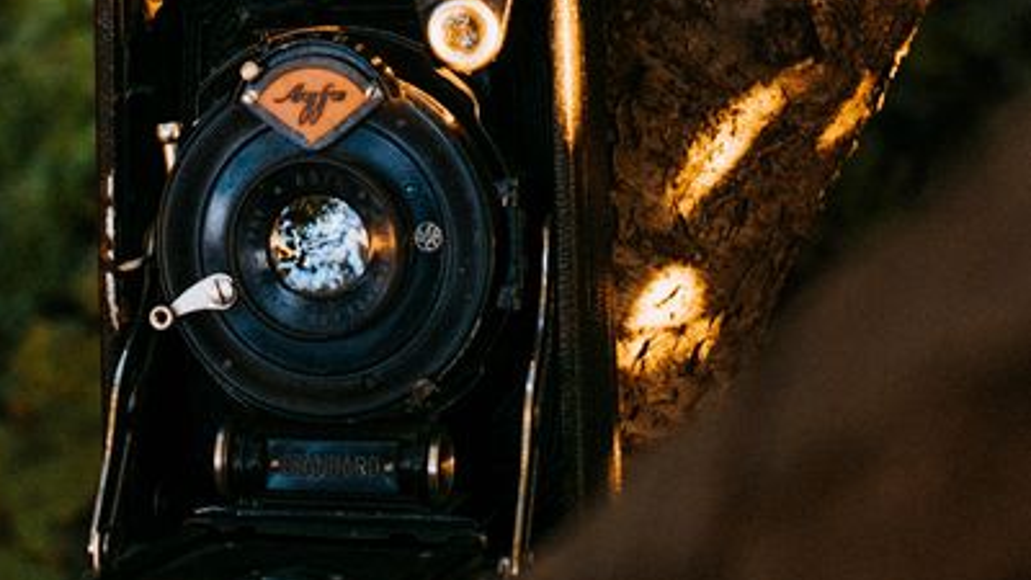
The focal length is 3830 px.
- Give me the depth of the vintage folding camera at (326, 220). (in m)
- about 0.645 metres
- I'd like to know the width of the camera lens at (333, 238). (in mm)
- about 57 millimetres
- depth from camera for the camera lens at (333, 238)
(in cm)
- about 64.5 centimetres
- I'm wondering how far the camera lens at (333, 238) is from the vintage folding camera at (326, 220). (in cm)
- about 0.3 centimetres
